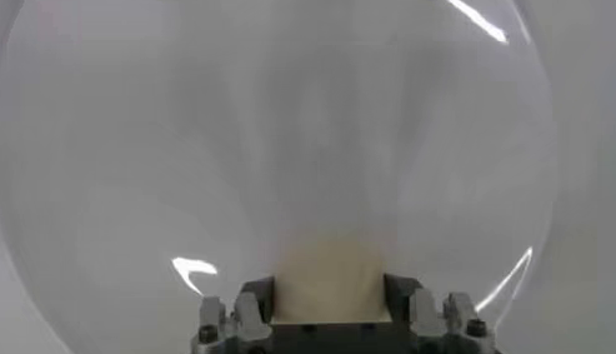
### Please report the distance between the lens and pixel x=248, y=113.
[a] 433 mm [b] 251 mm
[b]

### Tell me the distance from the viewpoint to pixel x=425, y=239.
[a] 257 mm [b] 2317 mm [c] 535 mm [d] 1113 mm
[a]

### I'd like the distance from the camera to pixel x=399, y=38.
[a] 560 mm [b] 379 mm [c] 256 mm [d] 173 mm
[c]

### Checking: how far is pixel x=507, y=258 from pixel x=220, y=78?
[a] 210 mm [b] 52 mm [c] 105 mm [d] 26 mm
[a]

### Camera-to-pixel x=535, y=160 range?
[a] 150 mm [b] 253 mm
[b]

